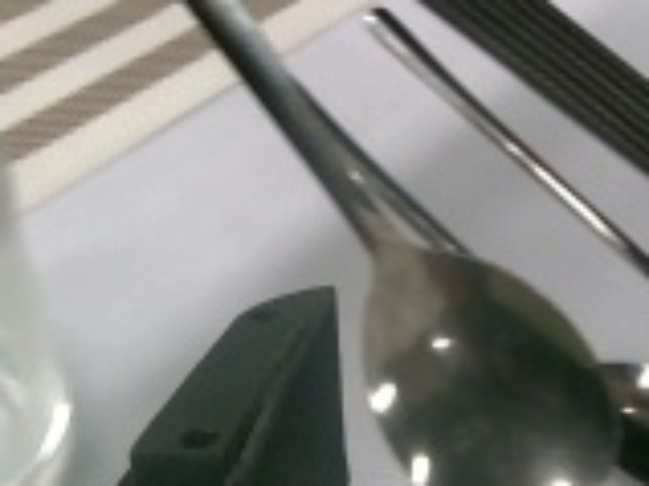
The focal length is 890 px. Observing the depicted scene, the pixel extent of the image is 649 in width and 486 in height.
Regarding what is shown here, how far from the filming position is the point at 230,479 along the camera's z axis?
7.1 cm

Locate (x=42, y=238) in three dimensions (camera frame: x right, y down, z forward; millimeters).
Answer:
(-71, -1, 247)

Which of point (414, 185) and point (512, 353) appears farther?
point (414, 185)

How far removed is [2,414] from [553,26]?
221 millimetres

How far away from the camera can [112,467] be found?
0.21 metres

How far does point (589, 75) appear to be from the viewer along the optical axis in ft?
0.98

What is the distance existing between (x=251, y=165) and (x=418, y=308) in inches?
5.49

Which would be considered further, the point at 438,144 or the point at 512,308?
the point at 438,144

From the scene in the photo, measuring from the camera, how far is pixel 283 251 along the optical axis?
0.25 metres

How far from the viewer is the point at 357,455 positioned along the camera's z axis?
0.22m

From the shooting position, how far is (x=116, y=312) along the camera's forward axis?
236 millimetres

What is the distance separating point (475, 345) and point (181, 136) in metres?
0.16

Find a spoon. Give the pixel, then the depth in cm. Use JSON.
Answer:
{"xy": [479, 394], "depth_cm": 12.9}

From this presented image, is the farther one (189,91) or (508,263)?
(189,91)

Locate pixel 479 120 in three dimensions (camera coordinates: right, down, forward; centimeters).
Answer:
(5.0, -3.9, 28.3)

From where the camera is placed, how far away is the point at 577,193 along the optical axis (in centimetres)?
26.8

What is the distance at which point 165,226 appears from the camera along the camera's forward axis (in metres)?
0.25

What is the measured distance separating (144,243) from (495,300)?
13.6cm
